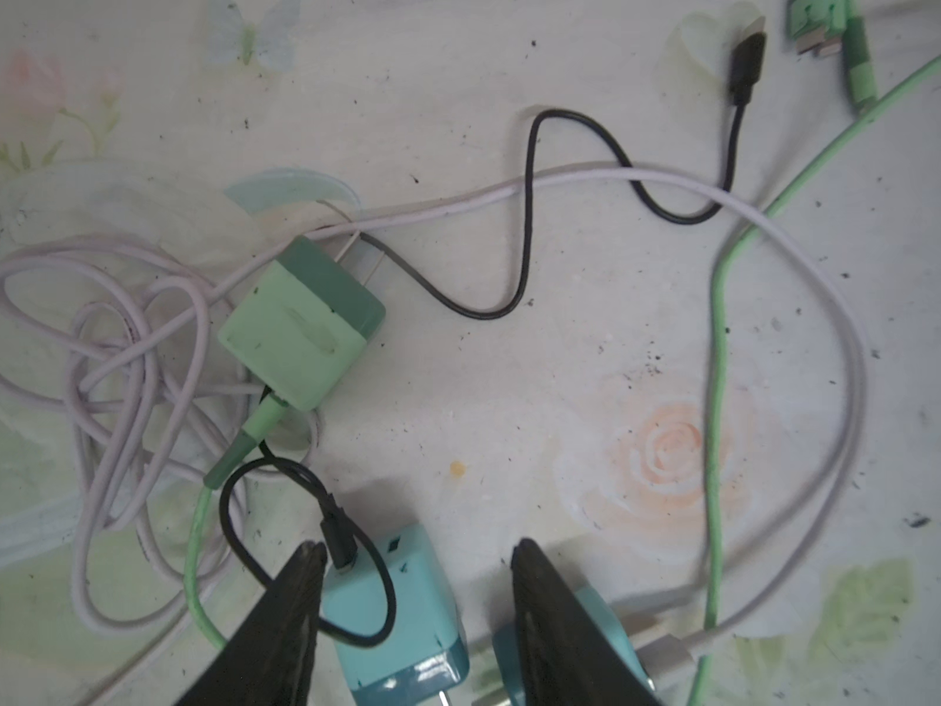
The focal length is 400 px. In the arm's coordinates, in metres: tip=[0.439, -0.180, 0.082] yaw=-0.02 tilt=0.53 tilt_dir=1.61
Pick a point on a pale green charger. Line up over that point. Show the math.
Pale green charger: pixel (296, 330)
Going straight down, the gripper lands at: (421, 485)
Error right in the picture ≈ -0.041 m
Error up in the picture ≈ 0.056 m
Picture right, in the arm's axes = (cos(yaw), sin(yaw)) = (cos(-0.02), sin(-0.02)) = (1.000, -0.020)
Picture up, in the arm's axes = (-sin(yaw), cos(yaw)) = (0.020, 1.000)
Move = error right * picture right + error up * picture up = -0.041 * (1.000, -0.020) + 0.056 * (0.020, 1.000) = (-0.040, 0.057) m
Target = tip + move = (0.439, -0.180) + (-0.040, 0.057) = (0.399, -0.123) m
Length of the move = sqrt((-0.040)^2 + 0.057^2) = 0.070 m
Lined up before the move (within 0.02 m)? 0.070 >= 0.02, so no
